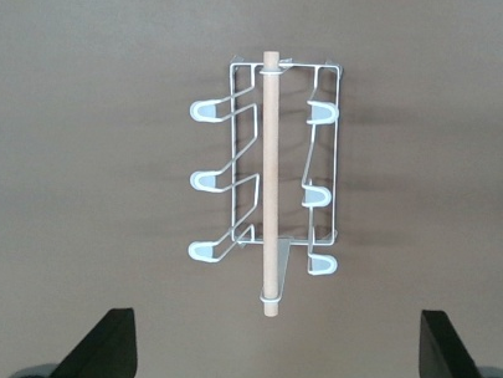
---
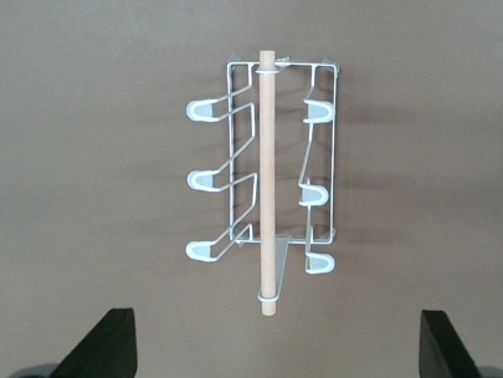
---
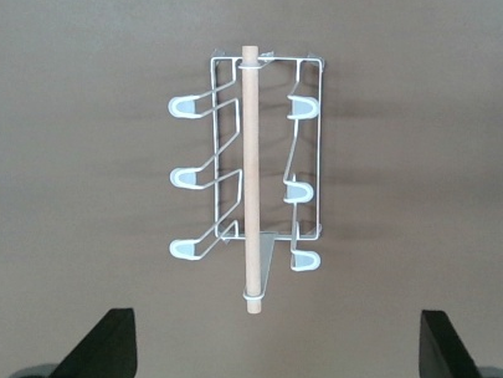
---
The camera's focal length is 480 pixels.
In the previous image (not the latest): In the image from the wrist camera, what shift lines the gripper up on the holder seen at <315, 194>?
1.7 centimetres to the right, 0.2 centimetres up
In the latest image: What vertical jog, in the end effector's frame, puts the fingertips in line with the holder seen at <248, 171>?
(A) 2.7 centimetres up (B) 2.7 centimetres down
A
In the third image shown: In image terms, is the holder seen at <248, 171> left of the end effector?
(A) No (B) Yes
B
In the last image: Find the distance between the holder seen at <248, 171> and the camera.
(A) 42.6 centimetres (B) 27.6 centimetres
A
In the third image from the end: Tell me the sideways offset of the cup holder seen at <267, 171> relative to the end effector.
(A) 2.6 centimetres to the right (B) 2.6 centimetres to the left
B
